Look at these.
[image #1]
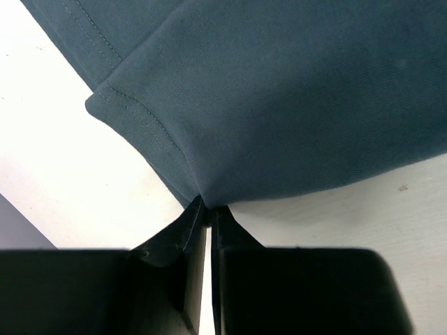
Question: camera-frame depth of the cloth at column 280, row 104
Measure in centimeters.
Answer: 10.1

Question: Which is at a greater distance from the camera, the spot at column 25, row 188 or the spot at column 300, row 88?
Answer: spot at column 25, row 188

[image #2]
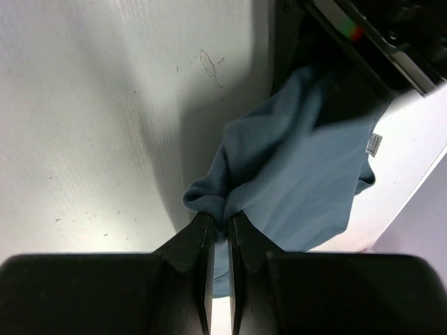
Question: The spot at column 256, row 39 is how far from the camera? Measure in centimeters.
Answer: 16.5

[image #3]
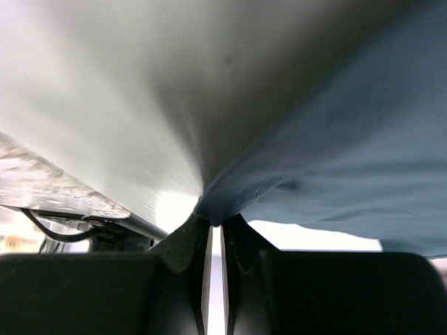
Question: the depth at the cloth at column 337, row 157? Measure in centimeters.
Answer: 8.5

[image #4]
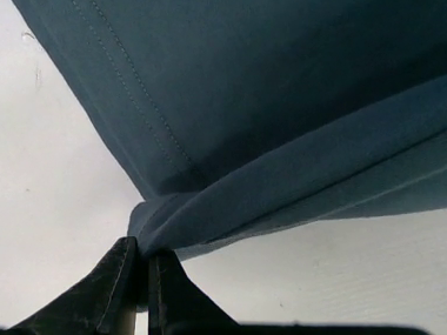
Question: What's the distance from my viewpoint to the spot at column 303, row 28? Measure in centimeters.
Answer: 14.8

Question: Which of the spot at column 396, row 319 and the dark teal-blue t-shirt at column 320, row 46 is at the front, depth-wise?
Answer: dark teal-blue t-shirt at column 320, row 46

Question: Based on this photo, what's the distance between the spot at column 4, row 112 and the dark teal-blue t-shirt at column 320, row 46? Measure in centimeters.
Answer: 13.0

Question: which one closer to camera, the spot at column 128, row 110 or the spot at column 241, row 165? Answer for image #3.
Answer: spot at column 128, row 110

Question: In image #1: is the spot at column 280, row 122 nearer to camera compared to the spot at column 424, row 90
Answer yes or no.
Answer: No.

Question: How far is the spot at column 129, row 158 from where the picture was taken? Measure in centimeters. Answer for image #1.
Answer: 15.9

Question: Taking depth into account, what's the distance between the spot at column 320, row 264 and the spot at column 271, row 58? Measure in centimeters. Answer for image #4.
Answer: 8.5

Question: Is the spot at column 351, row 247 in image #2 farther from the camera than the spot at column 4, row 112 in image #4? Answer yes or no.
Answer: Yes.

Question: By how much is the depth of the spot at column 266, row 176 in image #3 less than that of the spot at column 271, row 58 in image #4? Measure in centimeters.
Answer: 5.3

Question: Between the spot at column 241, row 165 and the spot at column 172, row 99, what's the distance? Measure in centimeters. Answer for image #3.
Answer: 3.7

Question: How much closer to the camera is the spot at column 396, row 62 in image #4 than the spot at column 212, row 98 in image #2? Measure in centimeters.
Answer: 3.0

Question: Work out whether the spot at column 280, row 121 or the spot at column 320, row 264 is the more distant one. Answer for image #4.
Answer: spot at column 320, row 264

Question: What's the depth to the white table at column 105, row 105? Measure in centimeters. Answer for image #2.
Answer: 14.8

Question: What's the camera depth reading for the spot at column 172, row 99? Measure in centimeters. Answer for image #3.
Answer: 6.6

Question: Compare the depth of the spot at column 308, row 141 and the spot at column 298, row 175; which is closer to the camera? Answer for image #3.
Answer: spot at column 308, row 141

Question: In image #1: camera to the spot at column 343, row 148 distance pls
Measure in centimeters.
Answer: 10.1

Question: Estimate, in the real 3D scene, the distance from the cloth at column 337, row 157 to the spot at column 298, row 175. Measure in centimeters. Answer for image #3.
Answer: 1.9

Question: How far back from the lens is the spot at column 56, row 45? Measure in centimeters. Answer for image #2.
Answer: 12.1

